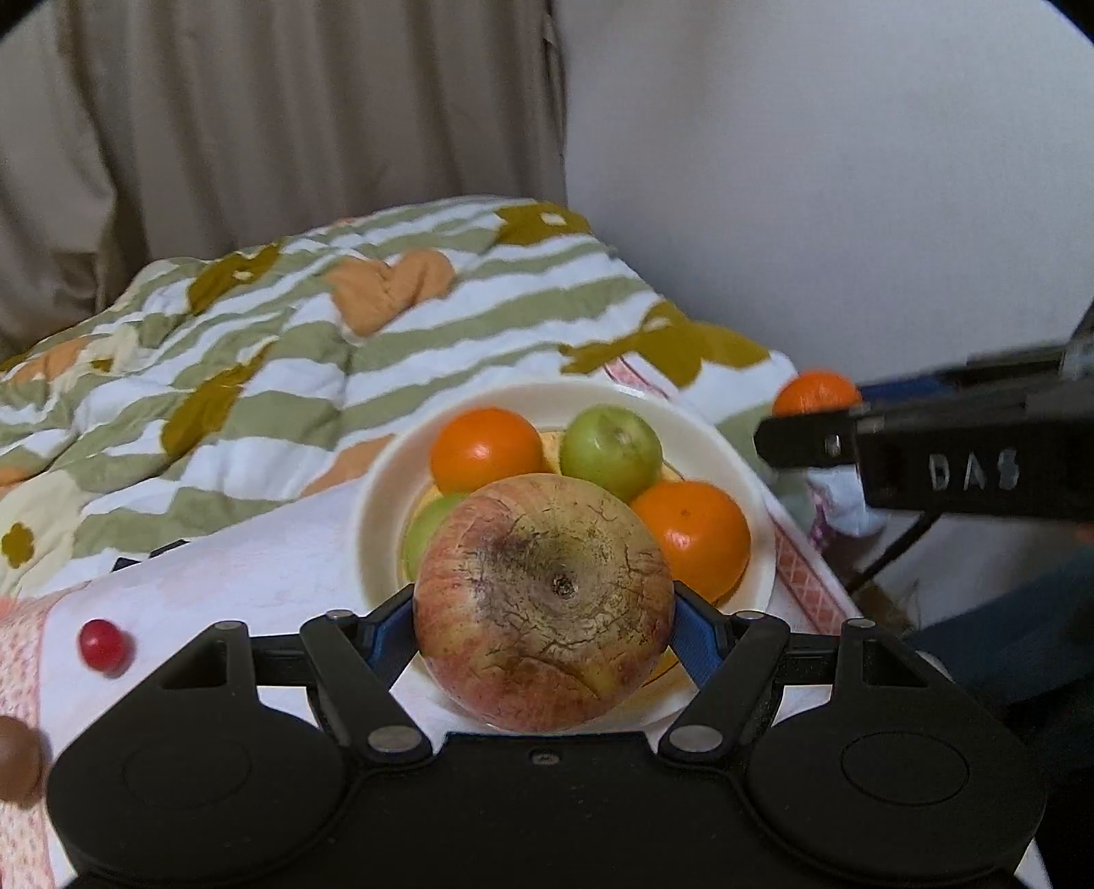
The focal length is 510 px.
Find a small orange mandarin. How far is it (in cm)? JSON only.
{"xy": [484, 446], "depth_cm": 24.3}
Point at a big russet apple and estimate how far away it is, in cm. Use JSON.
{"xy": [545, 587], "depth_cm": 11.3}
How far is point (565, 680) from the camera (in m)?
0.106
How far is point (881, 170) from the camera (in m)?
0.441
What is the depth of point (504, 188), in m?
1.256
